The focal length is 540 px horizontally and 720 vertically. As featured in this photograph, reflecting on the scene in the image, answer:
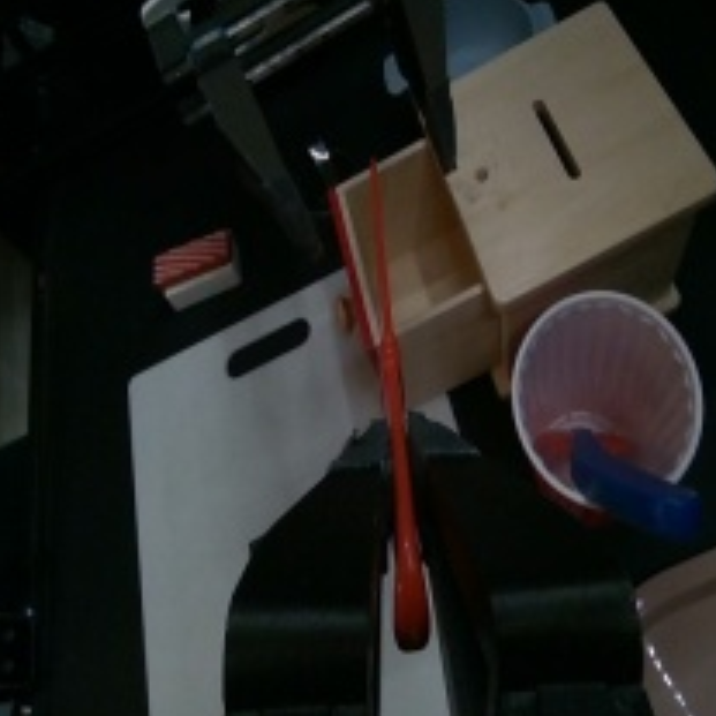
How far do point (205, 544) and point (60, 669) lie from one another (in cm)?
13.9

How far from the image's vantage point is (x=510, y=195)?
1.207 ft

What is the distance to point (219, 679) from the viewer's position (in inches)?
15.99

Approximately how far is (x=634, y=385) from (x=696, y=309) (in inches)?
4.72

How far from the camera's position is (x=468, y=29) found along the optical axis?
564 mm

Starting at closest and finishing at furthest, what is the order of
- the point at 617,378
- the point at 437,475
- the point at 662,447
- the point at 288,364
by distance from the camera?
the point at 437,475 < the point at 662,447 < the point at 617,378 < the point at 288,364

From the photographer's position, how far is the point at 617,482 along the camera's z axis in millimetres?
259

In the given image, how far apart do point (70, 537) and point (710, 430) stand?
0.529 m

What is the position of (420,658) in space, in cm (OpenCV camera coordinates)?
(4.4, 16.0, 37.7)

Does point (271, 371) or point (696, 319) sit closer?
point (696, 319)

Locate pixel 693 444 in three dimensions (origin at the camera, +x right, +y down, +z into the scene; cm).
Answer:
(17.5, 3.4, 27.4)

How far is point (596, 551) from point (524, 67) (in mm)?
387

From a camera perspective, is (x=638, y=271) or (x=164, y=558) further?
(x=164, y=558)

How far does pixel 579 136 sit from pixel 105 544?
454 millimetres

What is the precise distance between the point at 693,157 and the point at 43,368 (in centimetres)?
59.5

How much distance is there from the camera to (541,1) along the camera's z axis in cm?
58.2

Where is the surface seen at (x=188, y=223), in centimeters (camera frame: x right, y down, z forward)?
(-18.2, -10.8, 59.0)

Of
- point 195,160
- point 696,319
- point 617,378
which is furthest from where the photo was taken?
point 195,160

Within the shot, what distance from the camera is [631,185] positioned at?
0.346 metres

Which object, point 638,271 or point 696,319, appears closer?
point 638,271

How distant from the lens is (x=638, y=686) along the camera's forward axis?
0.229 ft

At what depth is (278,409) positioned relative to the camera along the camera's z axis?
48.0 cm

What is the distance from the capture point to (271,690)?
0.229ft
